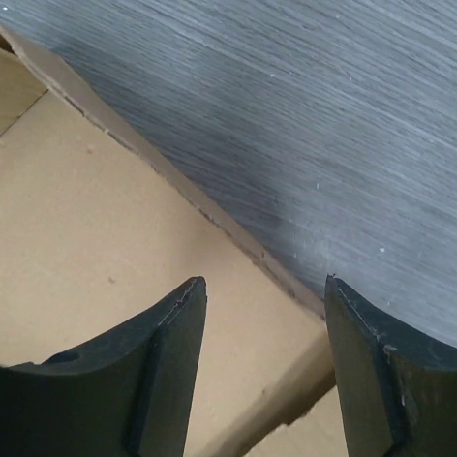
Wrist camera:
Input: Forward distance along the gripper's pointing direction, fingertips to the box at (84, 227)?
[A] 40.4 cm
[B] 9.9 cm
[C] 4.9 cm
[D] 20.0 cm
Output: [C] 4.9 cm
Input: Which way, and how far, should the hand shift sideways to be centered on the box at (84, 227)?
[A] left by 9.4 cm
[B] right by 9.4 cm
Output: [A] left by 9.4 cm
